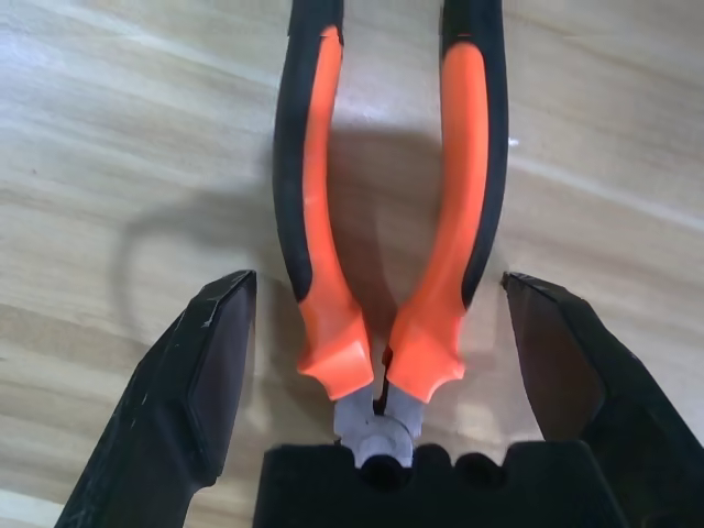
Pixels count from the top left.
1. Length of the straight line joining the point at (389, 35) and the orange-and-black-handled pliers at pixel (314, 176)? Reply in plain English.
Straight line: 4.3 centimeters.
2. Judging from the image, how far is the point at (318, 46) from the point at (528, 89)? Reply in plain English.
Roughly 5.6 centimeters in a straight line.
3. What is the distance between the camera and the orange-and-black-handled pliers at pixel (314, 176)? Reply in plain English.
About 10.6 centimeters.
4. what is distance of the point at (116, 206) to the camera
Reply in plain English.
The point at (116, 206) sits about 11.8 centimeters away.
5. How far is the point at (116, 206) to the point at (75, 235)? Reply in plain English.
That's roughly 1.4 centimeters.
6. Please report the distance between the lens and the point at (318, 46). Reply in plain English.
10.2 centimeters or so.
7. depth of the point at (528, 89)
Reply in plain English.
Somewhere near 11.5 centimeters.
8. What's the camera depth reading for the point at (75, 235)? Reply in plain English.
I'd say 11.9 centimeters.
